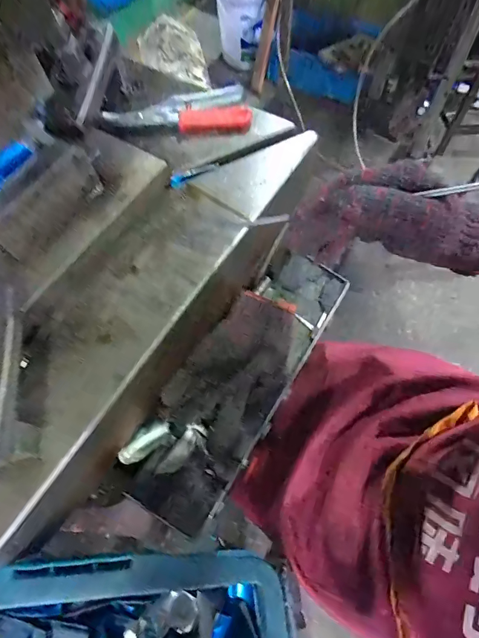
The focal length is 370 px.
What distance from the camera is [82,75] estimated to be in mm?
429

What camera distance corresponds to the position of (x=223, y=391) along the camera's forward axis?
45.6 centimetres

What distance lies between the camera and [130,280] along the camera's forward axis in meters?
0.385

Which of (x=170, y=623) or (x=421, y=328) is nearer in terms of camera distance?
(x=170, y=623)

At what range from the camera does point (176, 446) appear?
429mm

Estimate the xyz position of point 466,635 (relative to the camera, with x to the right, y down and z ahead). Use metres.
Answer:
(0.166, 0.231, 0.270)

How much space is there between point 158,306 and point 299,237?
23.3 cm

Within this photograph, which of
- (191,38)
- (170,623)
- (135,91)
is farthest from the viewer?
(191,38)

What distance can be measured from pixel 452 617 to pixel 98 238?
0.457 metres

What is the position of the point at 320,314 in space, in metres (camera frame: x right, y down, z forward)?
(0.115, -0.006, 0.529)

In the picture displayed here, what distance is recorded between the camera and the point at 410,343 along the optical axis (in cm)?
126.8

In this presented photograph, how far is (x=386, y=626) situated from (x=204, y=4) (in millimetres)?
2720

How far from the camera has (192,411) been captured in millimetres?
443

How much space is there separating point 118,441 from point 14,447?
15.3 centimetres

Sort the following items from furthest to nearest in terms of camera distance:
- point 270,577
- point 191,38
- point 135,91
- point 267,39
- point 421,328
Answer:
point 191,38, point 267,39, point 421,328, point 135,91, point 270,577

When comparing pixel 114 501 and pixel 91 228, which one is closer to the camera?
pixel 91 228

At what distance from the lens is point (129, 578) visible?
312 mm

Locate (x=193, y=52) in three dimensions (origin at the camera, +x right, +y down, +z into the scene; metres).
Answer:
(-0.231, -1.333, 1.851)

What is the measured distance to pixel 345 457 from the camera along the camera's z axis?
0.508 meters

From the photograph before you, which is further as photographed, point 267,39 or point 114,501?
point 267,39

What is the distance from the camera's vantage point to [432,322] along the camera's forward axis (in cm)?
120.6

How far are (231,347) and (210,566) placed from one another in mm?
236

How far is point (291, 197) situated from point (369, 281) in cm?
77.3
